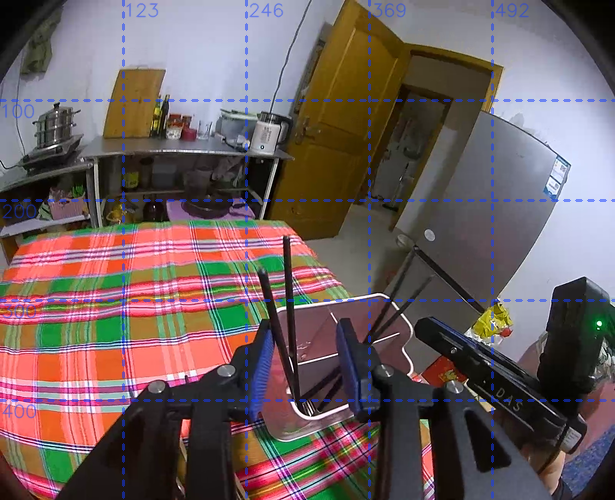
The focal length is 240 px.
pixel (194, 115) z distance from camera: 114 cm
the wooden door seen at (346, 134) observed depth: 150 cm
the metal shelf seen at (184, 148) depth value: 94 cm
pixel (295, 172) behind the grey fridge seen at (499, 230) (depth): 77 cm
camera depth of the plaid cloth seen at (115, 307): 26 cm
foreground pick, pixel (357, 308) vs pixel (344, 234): Pixel (357, 308)
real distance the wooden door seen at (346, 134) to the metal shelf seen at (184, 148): 110 cm
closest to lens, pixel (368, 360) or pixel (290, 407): Pixel (368, 360)
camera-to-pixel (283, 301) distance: 40 cm
